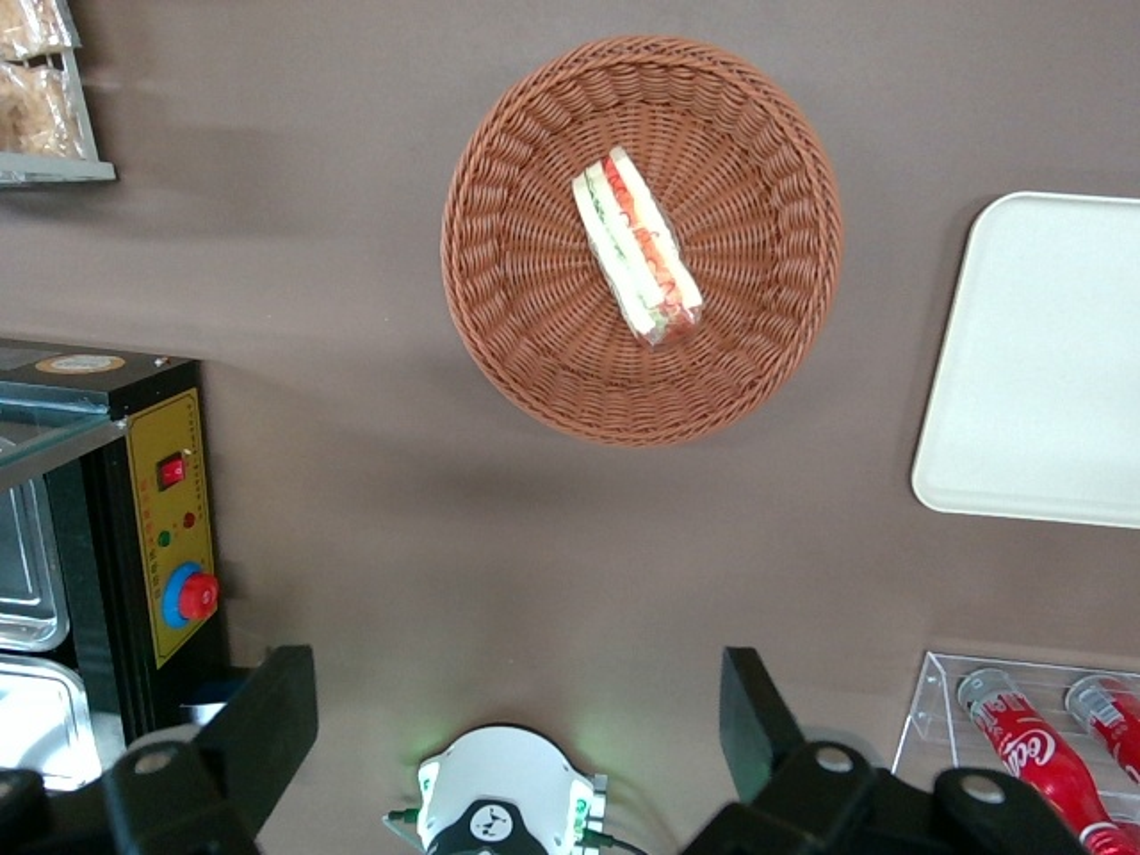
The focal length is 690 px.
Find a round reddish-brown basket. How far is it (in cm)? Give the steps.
Position in the image: (731, 159)
Edge pixels: (642, 38), (642, 444)
Span in pixels = 444 - 38 = 406 px
Real span ≈ 28.8 cm
Distance from the camera = focal length × real span / span in pixels = 690 × 28.8 / 406 = 48.9 cm
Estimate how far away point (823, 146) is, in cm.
52.4
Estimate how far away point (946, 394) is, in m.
0.576
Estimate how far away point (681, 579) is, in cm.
65.4
